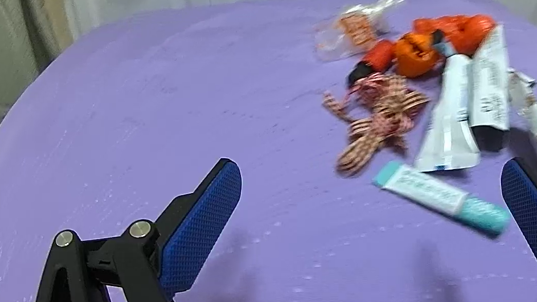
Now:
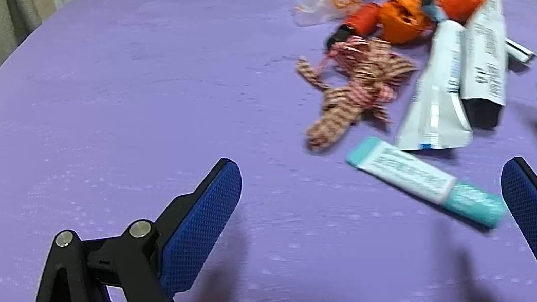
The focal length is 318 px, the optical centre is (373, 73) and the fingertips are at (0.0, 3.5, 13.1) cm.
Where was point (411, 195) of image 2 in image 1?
[429, 209]
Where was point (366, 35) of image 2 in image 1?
[383, 70]
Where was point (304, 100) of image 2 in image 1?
[332, 130]
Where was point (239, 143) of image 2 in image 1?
[270, 169]
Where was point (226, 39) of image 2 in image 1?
[253, 74]
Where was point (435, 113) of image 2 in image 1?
[448, 139]
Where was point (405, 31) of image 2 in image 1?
[418, 65]
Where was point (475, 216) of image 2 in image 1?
[483, 224]
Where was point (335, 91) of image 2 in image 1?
[359, 122]
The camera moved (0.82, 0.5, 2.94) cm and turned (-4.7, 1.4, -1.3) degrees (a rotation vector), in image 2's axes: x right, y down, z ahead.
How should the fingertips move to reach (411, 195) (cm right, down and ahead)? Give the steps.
Same point in image 1: (429, 209)
Lens distortion: too large to triangulate
Depth ~ 15.9 cm
Right of the camera ~ 2.0 cm
Down from the camera ~ 6.4 cm
From the fingertips = (right, down, depth) - fingertips = (2.0, 6.4, 15.9) - (0.0, 3.5, 13.1) = (2.0, 2.9, 2.8) cm
Between the fingers? no
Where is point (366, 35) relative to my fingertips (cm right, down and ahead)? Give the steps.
Same point in image 1: (383, 70)
Lens distortion: too large to triangulate
Depth ~ 27.5 cm
Right of the camera = (x - centre x) * depth / focal length = (366 - 373) * 27.5 / 318 = -0.6 cm
Down from the camera = (y - centre y) * depth / focal length = (35 - 73) * 27.5 / 318 = -3.3 cm
From the fingertips = (right, down, depth) - fingertips = (-0.6, -3.3, 27.5) - (0.0, 3.5, 13.1) = (-0.6, -6.8, 14.4) cm
Between the fingers? no
